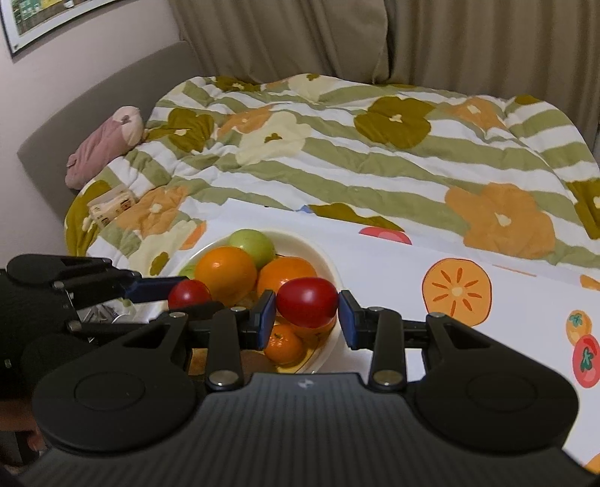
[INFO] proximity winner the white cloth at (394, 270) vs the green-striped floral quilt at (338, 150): The white cloth.
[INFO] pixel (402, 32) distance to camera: 33 inches.
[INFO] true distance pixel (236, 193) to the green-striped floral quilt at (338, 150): 12 inches.
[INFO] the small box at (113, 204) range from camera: 29 inches.
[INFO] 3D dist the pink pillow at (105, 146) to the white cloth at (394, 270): 42 inches.
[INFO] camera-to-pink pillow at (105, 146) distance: 32 inches.
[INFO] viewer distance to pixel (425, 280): 11 inches.
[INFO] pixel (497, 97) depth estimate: 35 inches.
